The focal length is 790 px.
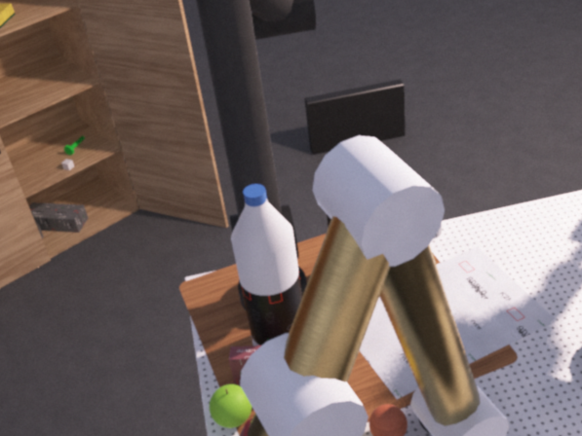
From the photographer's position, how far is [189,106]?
2.581 metres

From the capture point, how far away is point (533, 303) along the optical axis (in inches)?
49.84

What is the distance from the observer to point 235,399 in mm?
1115

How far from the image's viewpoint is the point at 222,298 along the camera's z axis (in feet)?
4.446

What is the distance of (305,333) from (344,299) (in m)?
0.045

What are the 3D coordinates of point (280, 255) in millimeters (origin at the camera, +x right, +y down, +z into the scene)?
(-15, 52, 1089)

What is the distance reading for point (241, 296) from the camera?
1.309 meters

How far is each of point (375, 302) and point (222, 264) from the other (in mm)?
2080

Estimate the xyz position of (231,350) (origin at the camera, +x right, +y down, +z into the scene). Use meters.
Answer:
(-0.088, 0.197, 1.164)

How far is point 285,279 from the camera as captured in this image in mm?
1120

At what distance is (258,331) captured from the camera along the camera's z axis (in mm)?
1185

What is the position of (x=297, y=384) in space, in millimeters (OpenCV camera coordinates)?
(6, 139, 654)

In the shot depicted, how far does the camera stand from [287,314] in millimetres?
1160

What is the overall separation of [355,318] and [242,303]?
672mm

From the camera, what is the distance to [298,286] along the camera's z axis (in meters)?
1.160
